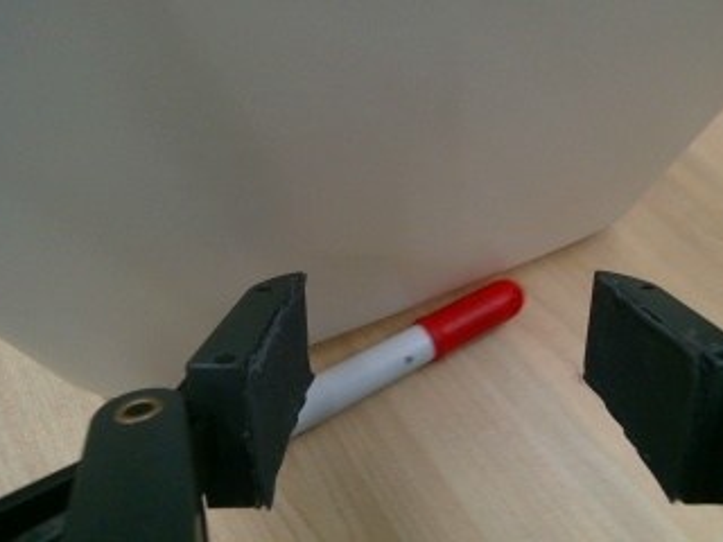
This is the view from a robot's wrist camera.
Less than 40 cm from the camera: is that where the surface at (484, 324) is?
yes
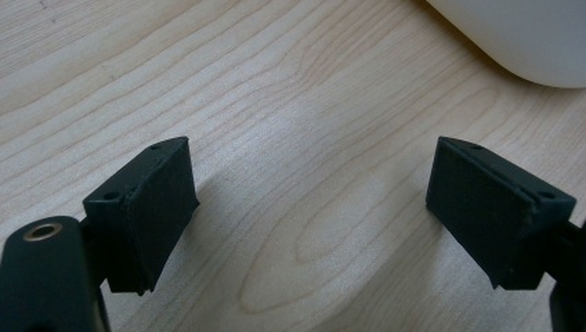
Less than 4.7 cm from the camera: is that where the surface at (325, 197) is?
no
